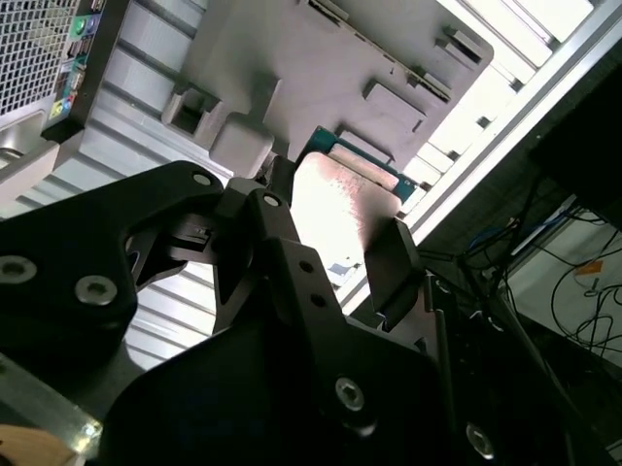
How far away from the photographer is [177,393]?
60mm

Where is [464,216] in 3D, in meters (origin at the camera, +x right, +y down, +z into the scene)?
(0.554, -0.047, 1.378)

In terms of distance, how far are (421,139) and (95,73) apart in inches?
11.19

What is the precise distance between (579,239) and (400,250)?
1.413 metres

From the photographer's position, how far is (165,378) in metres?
0.062

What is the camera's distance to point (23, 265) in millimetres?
63

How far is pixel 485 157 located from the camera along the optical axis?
37.3 cm

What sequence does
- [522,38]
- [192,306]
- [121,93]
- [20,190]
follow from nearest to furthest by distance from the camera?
[20,190]
[522,38]
[121,93]
[192,306]

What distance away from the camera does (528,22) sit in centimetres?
30.9

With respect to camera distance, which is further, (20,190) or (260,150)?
(20,190)

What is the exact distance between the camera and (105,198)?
0.282ft

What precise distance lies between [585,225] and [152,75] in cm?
137.1

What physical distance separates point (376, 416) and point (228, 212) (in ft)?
0.219

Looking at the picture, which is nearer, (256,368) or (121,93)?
(256,368)

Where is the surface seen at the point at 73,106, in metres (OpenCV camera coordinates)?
(-0.201, -0.105, 0.324)

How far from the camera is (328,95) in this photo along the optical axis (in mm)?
334

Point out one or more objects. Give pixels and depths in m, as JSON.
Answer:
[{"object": "cpu", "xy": [330, 200], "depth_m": 0.146}]

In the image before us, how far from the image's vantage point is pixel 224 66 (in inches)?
12.65
